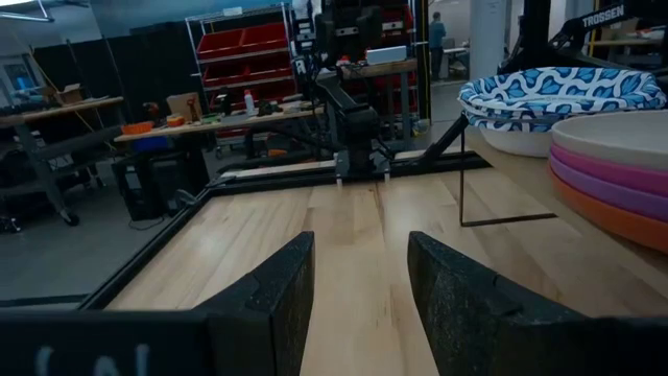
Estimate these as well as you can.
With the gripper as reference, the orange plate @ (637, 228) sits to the right.
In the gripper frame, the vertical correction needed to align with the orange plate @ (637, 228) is 0.9 inches down.
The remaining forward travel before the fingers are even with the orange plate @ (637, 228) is 2.4 inches.
